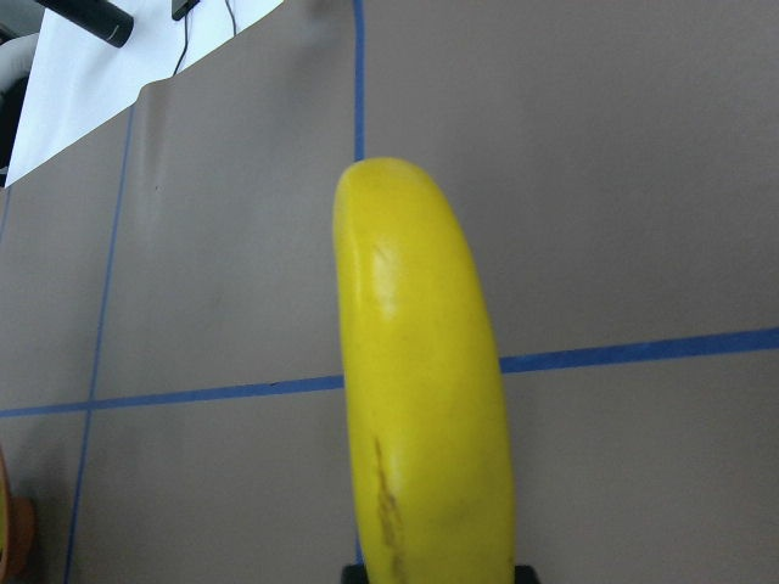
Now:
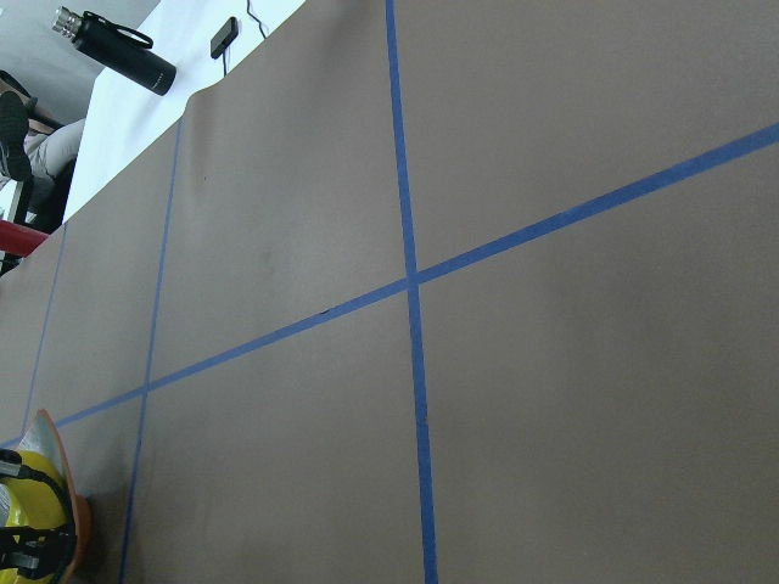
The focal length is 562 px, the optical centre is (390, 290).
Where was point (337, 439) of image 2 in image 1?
[276, 522]
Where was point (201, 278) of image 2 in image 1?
[149, 302]
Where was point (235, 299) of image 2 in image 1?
[183, 339]
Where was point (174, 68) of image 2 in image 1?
[132, 19]
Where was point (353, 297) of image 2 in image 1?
[301, 376]
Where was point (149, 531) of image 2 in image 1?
[89, 557]
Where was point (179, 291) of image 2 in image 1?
[126, 309]
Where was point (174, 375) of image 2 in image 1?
[118, 401]
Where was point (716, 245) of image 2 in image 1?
[650, 439]
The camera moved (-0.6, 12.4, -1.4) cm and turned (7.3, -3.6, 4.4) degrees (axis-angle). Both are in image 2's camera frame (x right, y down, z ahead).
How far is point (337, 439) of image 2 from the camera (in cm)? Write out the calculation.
In image 1: (276, 522)
Lens distortion: small
Without the rotation = (276, 522) rotated by (-7.3, 3.6, -4.4) degrees = (328, 615)
Shift in y = 615 - 439 = 176 px
Pixels from centre = 615 - 290 = 325 px
Depth = (focal length * move down - pixels from centre * move ahead) / shift = (562 * 12.4 - 325 * (-1.4)) / 176 = (6968.8 - (-455)) / 176 = 7423.8 / 176 = 42.2 cm
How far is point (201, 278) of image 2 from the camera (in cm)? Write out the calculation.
In image 1: (149, 302)
Lens distortion: small
Without the rotation = (149, 302) rotated by (-7.3, 3.6, -4.4) degrees = (191, 390)
Shift in y = 390 - 278 = 112 px
Pixels from centre = 390 - 290 = 100 px
Depth = (focal length * move down - pixels from centre * move ahead) / shift = (562 * 12.4 - 100 * (-1.4)) / 112 = (6968.8 - (-140)) / 112 = 7108.8 / 112 = 63.5 cm
